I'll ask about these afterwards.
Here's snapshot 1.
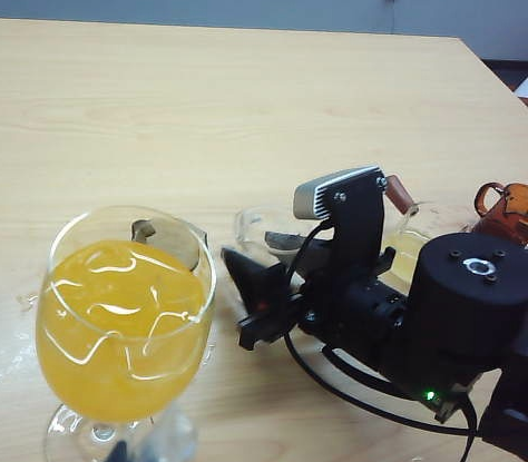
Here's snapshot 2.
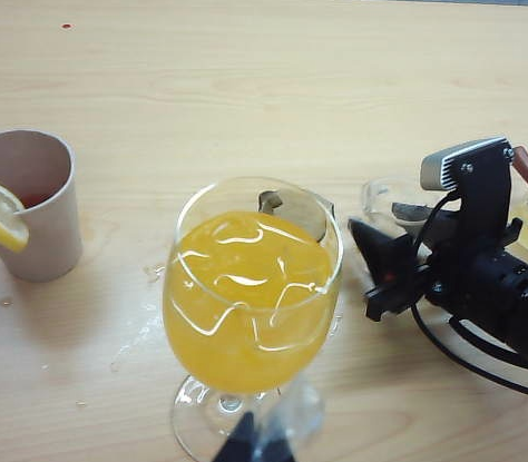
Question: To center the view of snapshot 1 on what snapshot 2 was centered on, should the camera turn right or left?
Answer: left

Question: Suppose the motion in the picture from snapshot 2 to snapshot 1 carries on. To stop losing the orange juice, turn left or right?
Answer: left

